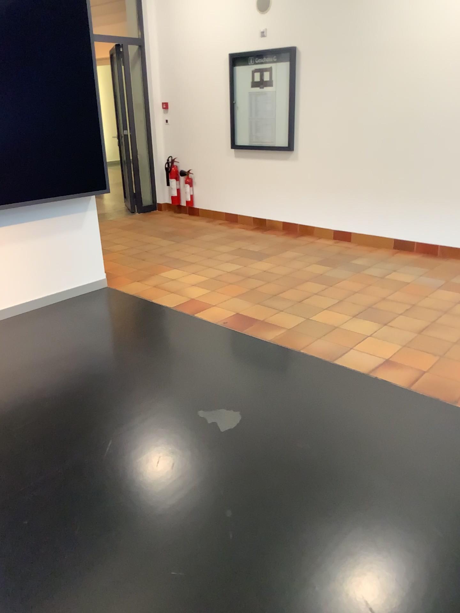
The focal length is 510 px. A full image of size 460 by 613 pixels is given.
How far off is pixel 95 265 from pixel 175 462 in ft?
8.66

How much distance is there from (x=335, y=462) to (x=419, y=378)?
3.17ft

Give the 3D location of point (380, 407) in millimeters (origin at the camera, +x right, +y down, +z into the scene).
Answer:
(808, 571, 2701)

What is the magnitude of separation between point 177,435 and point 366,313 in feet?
6.54

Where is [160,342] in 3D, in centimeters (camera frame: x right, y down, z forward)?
(-47, 29, 349)

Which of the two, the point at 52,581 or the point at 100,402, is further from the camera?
the point at 100,402

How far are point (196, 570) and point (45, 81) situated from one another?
3.27m

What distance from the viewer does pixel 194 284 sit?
4.57 m

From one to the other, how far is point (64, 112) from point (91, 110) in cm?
22

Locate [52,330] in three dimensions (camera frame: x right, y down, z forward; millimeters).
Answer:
(-1288, 224, 3711)

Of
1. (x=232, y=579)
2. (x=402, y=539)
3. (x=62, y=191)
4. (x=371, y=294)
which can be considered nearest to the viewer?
(x=232, y=579)

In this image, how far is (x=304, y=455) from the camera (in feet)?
7.68

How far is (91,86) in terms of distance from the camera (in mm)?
3807

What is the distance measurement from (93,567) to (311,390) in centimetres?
151

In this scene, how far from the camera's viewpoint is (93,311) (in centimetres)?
403

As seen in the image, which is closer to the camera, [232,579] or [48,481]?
[232,579]

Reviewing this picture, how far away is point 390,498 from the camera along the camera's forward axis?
81.6 inches

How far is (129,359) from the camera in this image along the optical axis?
327 centimetres

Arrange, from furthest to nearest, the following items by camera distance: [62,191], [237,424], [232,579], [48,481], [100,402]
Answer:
[62,191]
[100,402]
[237,424]
[48,481]
[232,579]

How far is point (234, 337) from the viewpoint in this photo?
11.7ft

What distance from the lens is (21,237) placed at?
3.89 m

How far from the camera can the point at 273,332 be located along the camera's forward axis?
3.63 m

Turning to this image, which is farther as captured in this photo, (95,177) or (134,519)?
(95,177)
